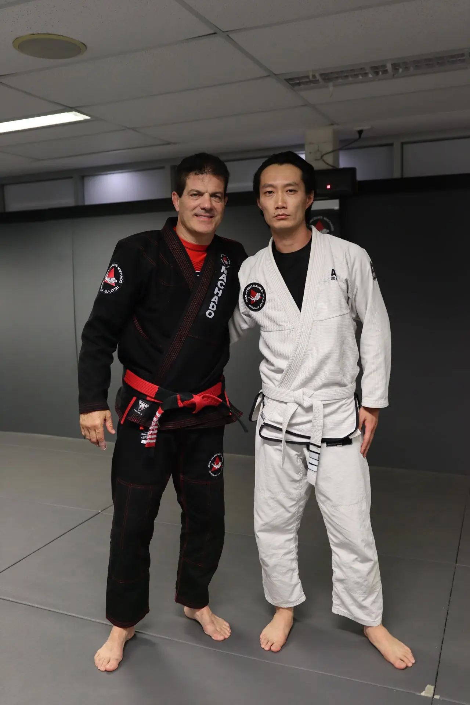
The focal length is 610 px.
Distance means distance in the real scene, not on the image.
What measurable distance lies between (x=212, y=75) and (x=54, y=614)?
7.47 feet

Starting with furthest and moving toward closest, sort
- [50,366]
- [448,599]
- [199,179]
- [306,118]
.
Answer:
[50,366], [306,118], [448,599], [199,179]

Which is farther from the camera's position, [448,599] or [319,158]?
[319,158]

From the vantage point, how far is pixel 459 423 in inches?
148

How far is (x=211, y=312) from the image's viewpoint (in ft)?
6.40

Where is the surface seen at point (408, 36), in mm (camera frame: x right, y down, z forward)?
(648, -1180, 2266)

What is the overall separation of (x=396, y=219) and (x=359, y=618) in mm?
2543

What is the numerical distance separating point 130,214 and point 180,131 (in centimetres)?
103

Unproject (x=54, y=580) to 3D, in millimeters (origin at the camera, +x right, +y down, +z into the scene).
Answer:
(-742, 941, 2500)

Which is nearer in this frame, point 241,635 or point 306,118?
point 241,635

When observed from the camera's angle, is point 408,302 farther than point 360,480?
Yes

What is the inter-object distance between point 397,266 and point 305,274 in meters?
2.03

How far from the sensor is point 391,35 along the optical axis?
2.25m

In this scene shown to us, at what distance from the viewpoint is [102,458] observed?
4270 millimetres

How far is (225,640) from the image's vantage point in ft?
6.77

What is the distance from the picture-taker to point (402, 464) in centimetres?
391

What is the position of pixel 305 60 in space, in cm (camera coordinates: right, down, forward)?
(29, -120, 249)

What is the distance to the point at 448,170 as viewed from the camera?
3764mm

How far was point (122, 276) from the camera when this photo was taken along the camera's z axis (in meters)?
1.87

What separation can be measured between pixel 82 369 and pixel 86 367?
0.02 m

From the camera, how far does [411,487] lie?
358 centimetres

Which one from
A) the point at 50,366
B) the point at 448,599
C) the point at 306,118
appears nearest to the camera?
the point at 448,599

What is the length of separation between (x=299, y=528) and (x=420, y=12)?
7.34 ft
